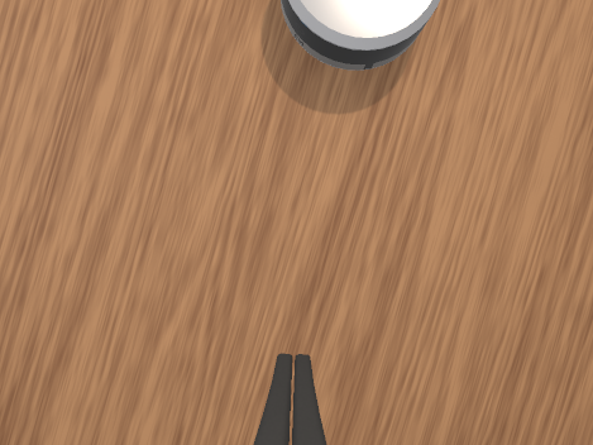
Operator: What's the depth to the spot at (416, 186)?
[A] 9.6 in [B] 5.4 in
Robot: [A]
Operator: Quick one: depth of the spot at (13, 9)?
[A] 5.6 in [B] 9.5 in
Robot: [B]
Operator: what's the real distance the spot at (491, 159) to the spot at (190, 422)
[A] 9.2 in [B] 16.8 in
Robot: [A]
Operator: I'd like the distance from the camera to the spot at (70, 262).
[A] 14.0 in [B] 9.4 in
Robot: [B]
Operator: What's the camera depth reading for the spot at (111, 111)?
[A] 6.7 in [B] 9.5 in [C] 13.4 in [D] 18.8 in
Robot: [B]
